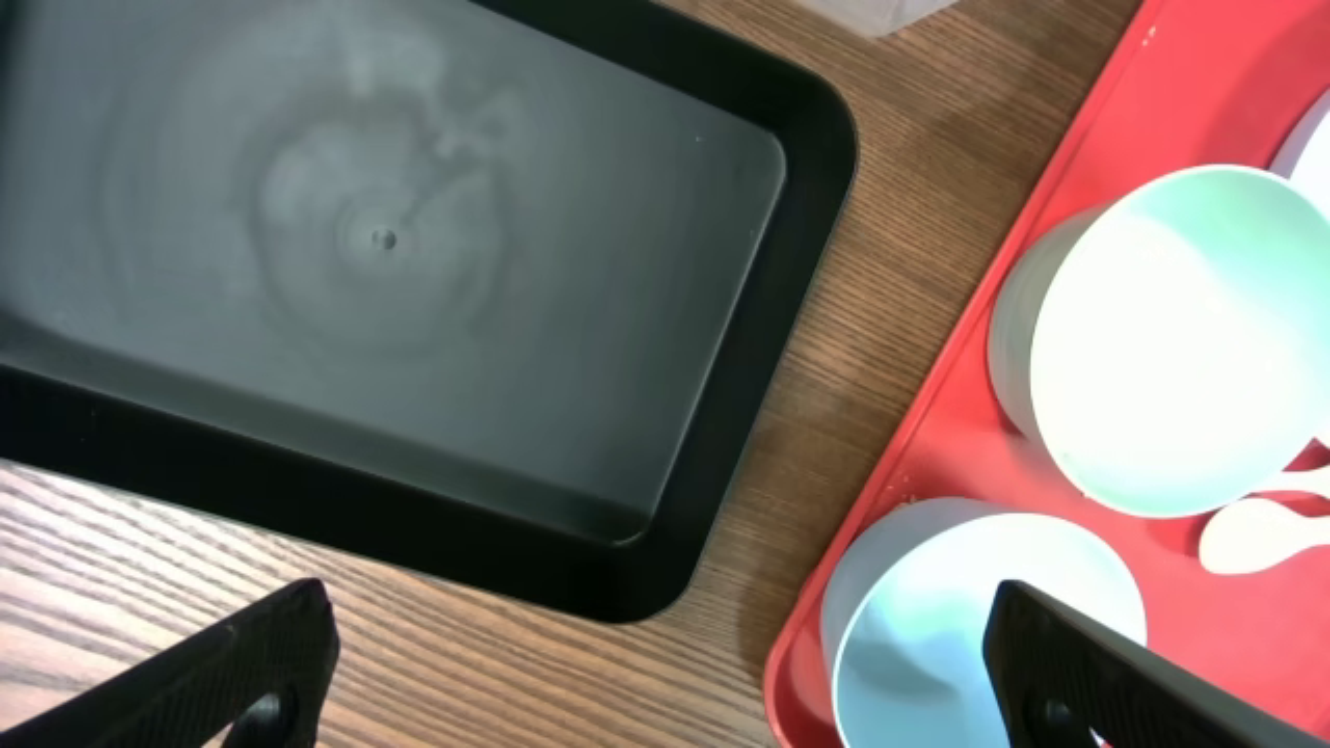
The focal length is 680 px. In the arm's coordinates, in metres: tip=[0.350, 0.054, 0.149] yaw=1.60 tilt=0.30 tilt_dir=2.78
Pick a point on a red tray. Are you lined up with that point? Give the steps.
Red tray: at (1216, 73)
Where the gripper would land: (613, 391)
Offset right in the picture ≈ 0.230 m
Offset up in the picture ≈ 0.121 m
Picture right, in the arm's axes = (cos(yaw), sin(yaw)) = (cos(1.60), sin(1.60)) = (-0.029, 1.000)
Picture up, in the arm's axes = (-sin(yaw), cos(yaw)) = (-1.000, -0.029)
Move = offset right × picture right + offset up × picture up = 0.230 × (-0.029, 1.000) + 0.121 × (-1.000, -0.029) = (-0.128, 0.226) m
New position = tip + move = (0.350, 0.054) + (-0.128, 0.226) = (0.222, 0.280) m
Length of the move = √((-0.128)² + 0.226²) = 0.260 m
Lined up (within 0.02 m)? 0.260 ≥ 0.02, so no
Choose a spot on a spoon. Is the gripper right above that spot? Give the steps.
Spoon: at (1258, 532)
Where the gripper would land: (613, 391)
Offset right in the picture ≈ 0.278 m
Offset up in the picture ≈ -0.065 m
Picture right, in the arm's axes = (cos(yaw), sin(yaw)) = (cos(1.60), sin(1.60)) = (-0.029, 1.000)
Picture up, in the arm's axes = (-sin(yaw), cos(yaw)) = (-1.000, -0.029)
Move = offset right × picture right + offset up × picture up = 0.278 × (-0.029, 1.000) + (-0.065) × (-1.000, -0.029) = (0.057, 0.280) m
New position = tip + move = (0.350, 0.054) + (0.057, 0.280) = (0.407, 0.334) m
Length of the move = √(0.057² + 0.280²) = 0.286 m
Lined up (within 0.02 m)? 0.286 ≥ 0.02, so no
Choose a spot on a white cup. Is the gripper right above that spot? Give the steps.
White cup: at (1160, 329)
Where the gripper would land: (613, 391)
Offset right in the picture ≈ 0.218 m
Offset up in the picture ≈ 0.024 m
Picture right, in the arm's axes = (cos(yaw), sin(yaw)) = (cos(1.60), sin(1.60)) = (-0.029, 1.000)
Picture up, in the arm's axes = (-sin(yaw), cos(yaw)) = (-1.000, -0.029)
Move = offset right × picture right + offset up × picture up = 0.218 × (-0.029, 1.000) + 0.024 × (-1.000, -0.029) = (-0.030, 0.217) m
New position = tip + move = (0.350, 0.054) + (-0.030, 0.217) = (0.320, 0.271) m
Length of the move = √((-0.030)² + 0.217²) = 0.219 m
Lined up (within 0.02 m)? 0.219 ≥ 0.02, so no
